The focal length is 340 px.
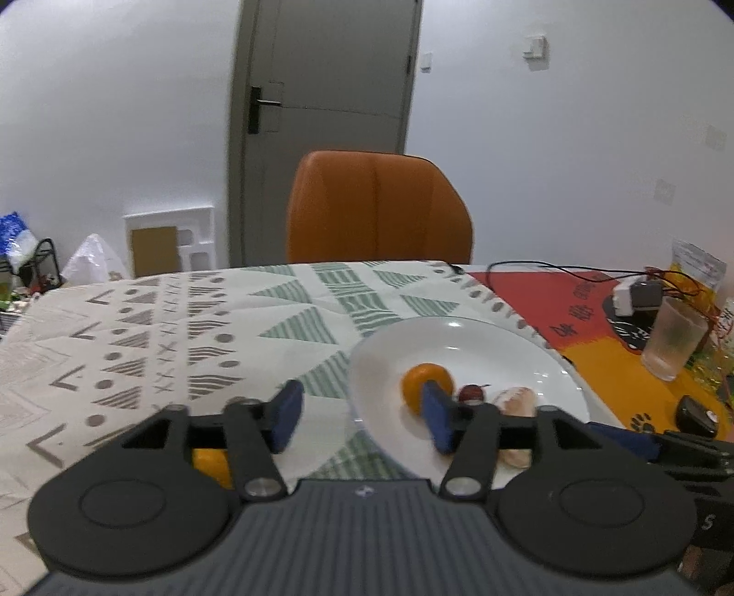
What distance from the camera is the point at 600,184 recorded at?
0.711 meters

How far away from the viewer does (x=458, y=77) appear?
1168 mm

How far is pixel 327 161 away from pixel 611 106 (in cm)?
76.9

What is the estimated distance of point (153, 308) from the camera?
357mm

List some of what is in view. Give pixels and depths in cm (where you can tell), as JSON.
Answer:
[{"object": "patterned tablecloth", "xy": [161, 330], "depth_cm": 32.4}, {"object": "small orange fruit", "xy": [211, 466], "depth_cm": 17.2}, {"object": "orange chair", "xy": [379, 209], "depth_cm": 80.0}, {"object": "dark gadget", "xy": [697, 415]}, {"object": "plastic cup", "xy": [673, 338]}]

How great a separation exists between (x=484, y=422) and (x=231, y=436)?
68mm

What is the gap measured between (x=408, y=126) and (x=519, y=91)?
0.796 m

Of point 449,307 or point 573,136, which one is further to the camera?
point 573,136

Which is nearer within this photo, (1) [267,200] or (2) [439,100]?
(2) [439,100]

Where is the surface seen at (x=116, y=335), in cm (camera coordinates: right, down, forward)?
(-27.4, 3.2, 30.5)

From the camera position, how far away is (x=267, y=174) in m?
1.505

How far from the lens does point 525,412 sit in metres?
0.255

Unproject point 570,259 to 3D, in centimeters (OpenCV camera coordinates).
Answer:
(60.2, -13.5, 85.8)

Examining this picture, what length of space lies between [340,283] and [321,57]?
1429mm

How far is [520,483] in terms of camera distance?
0.056 metres

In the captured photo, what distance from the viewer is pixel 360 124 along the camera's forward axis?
5.030 ft

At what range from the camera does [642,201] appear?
598 mm

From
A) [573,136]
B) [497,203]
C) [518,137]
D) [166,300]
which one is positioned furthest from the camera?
[497,203]
